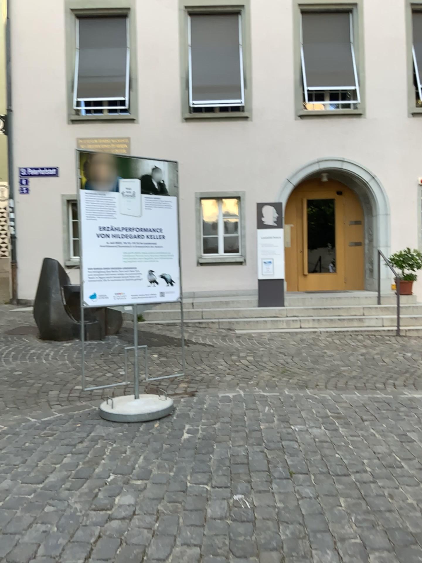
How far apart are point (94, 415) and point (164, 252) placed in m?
1.51

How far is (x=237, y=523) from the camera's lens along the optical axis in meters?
2.29

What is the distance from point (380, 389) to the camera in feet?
16.1

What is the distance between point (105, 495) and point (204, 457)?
29.5 inches

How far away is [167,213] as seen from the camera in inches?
167

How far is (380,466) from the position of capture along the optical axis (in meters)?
2.99

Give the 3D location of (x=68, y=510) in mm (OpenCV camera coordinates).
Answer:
(-725, 1200, 2400)

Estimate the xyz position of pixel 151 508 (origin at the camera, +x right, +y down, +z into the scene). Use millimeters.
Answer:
(-302, 1202, 2428)

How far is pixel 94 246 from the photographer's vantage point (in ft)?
12.9

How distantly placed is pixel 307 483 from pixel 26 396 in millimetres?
2874

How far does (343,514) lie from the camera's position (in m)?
2.38

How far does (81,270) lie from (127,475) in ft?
5.77

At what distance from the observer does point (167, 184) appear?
13.9 ft

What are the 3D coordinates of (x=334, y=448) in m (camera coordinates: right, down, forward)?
(0.86, 1.20, 3.26)

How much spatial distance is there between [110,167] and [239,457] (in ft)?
8.36

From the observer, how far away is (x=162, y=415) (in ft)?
13.0

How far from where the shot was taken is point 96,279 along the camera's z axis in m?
3.93
